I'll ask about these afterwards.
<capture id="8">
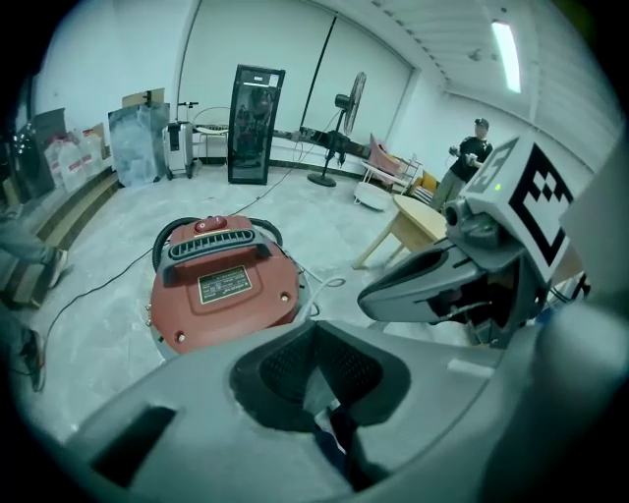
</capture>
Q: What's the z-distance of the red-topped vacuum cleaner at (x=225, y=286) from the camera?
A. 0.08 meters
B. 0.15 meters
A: B
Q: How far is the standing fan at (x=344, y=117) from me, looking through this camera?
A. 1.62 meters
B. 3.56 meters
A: A
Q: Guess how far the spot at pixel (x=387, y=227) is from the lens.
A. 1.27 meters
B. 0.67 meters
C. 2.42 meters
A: B
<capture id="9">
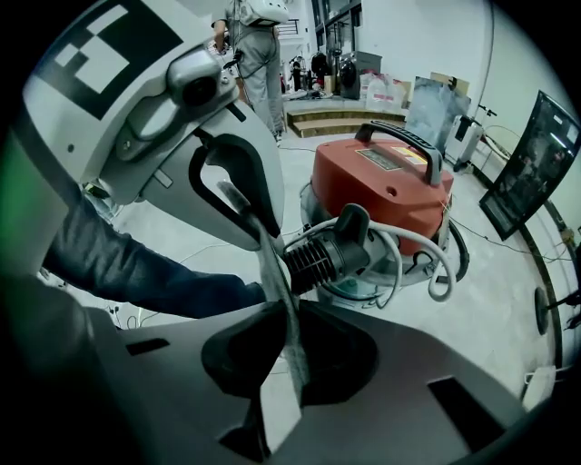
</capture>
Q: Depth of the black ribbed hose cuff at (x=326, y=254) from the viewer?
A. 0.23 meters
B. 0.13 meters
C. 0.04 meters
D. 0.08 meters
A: B
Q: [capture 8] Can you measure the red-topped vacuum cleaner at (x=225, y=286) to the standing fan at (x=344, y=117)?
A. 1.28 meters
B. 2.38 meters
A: B
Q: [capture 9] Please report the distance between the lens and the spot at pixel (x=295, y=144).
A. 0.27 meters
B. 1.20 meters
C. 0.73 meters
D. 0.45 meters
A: B
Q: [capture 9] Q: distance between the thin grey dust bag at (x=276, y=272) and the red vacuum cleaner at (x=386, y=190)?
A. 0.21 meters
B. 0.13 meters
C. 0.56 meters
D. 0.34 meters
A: B
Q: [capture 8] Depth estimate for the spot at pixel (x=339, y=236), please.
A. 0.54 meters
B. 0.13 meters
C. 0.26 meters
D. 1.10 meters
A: D
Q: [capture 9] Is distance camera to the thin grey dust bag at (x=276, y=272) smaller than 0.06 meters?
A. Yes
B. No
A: B
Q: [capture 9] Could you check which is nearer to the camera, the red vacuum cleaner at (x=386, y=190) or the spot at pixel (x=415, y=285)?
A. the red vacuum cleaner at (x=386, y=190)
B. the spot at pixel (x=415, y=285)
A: A
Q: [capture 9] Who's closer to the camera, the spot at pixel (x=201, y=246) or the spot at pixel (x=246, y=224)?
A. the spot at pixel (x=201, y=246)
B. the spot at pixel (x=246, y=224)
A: B
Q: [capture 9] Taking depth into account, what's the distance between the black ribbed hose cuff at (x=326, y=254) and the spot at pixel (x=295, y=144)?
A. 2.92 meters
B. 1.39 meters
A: B
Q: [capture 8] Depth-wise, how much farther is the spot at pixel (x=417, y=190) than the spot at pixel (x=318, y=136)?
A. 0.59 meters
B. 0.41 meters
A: B
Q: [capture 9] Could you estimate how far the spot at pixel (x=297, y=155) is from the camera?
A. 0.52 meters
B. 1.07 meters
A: B
